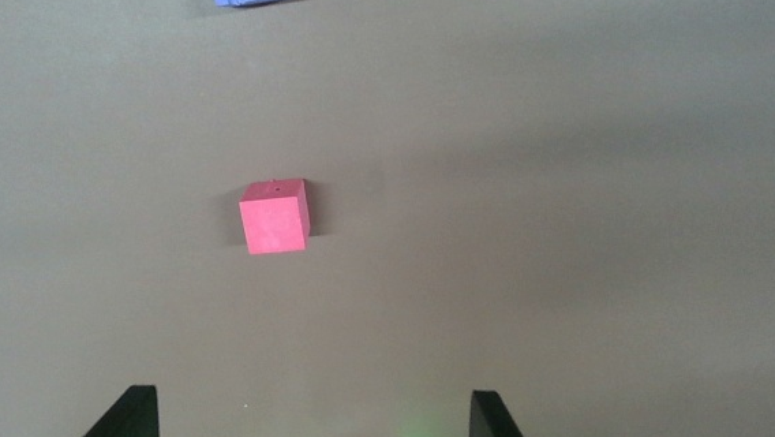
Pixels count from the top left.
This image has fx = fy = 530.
To nudge the pinkish-red cube seen at (276, 217) with the gripper, which way should the gripper head, right or left, from the camera's view?
left

Is 'go left' good advice for getting the gripper to the pinkish-red cube seen at (276, 217), judging by the camera view?
yes

